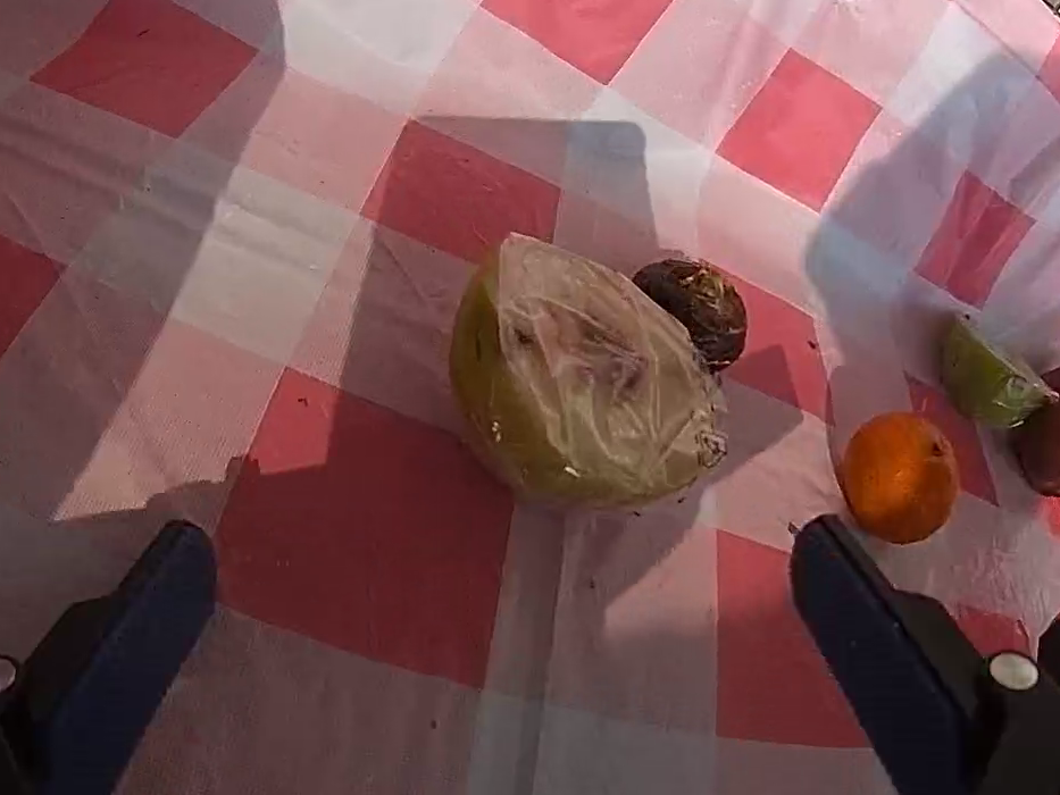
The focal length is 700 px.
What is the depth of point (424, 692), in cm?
11.7
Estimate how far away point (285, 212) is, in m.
0.178
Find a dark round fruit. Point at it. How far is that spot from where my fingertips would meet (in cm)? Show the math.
Where the fingertips would meet: pixel (506, 515), depth ≈ 13.1 cm
Dark round fruit: pixel (695, 294), depth ≈ 19.6 cm
Forward = object depth - fingertip depth = 19.6 - 13.1 = 6.5 cm
Right of the fingertips ≈ 5.4 cm
Down from the fingertips ≈ -4.6 cm
Straight-line distance = √(forward² + right² + down²) = √(6.5² + 5.4² + (-4.6)²) = 9.6 cm
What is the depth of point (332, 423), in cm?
14.6
